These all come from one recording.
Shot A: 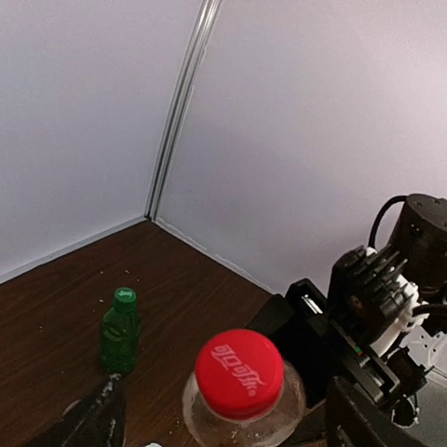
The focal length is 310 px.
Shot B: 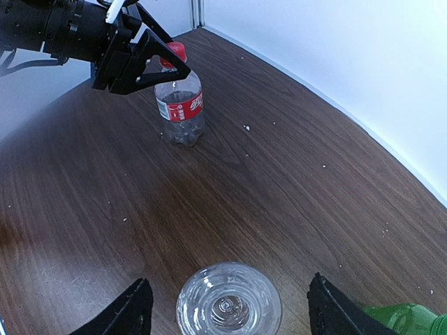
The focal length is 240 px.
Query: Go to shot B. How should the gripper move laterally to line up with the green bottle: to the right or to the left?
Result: Right
